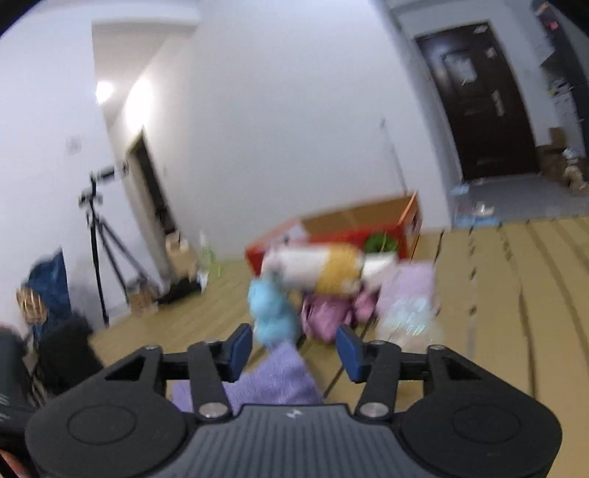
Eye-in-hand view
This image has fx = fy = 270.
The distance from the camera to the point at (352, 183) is 1.71 m.
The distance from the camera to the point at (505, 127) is 2.44 m.
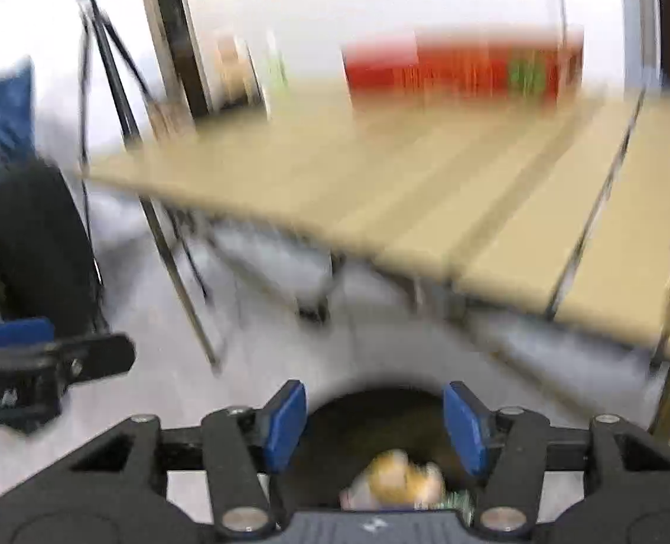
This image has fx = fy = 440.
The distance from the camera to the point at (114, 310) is 1.30 m.
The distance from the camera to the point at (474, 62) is 0.51 m.
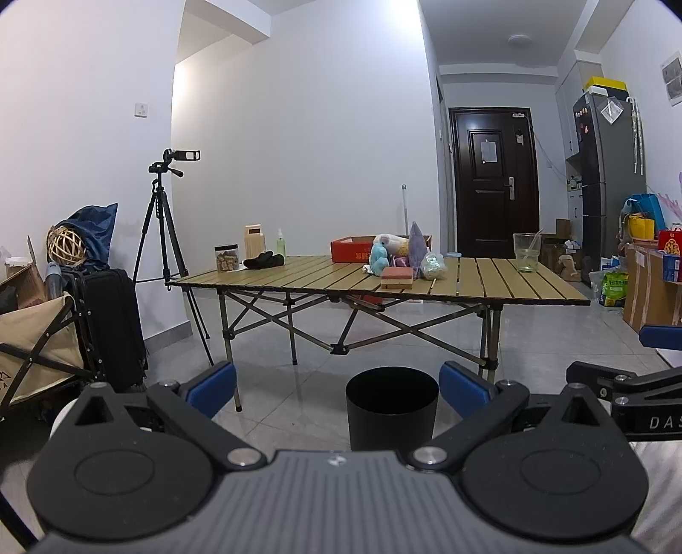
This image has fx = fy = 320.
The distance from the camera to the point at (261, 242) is 1.28 m.
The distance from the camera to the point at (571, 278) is 2.63 m.
